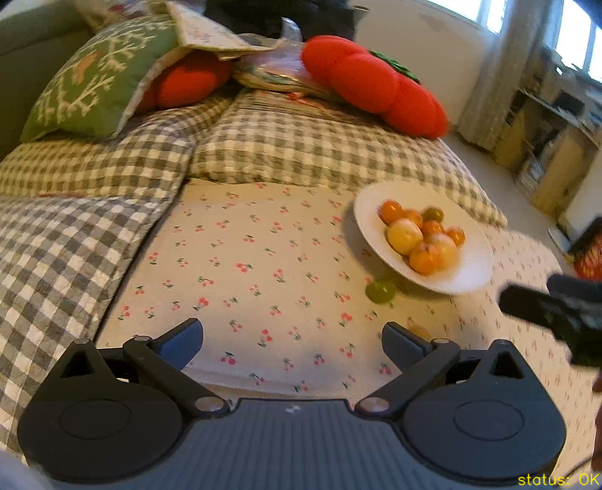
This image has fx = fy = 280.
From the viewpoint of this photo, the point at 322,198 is 40.6 cm away.
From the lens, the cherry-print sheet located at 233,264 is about 32.0 cm away.
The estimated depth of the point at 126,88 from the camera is 32.4 cm.
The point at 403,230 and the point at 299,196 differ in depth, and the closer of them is the point at 403,230.
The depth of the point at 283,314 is 28.4 cm.
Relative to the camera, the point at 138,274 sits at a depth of 29.1 cm.
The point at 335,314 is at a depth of 29.0 cm.
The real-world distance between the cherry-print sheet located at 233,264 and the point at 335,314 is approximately 12.8 cm.
